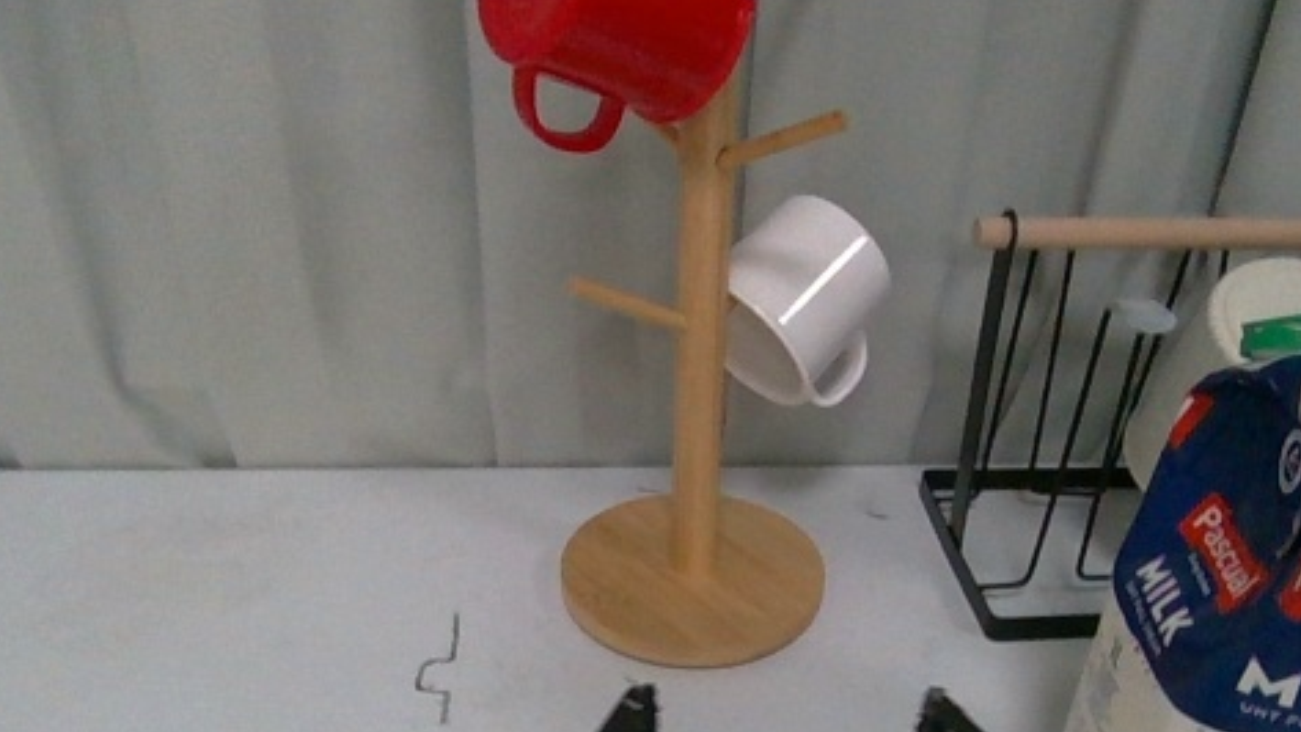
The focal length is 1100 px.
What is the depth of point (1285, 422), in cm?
29.9
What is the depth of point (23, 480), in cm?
60.8
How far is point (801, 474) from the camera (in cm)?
62.2
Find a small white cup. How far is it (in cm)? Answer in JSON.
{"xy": [810, 276], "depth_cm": 46.4}
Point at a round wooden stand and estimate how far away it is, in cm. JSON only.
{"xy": [631, 601], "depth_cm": 50.2}
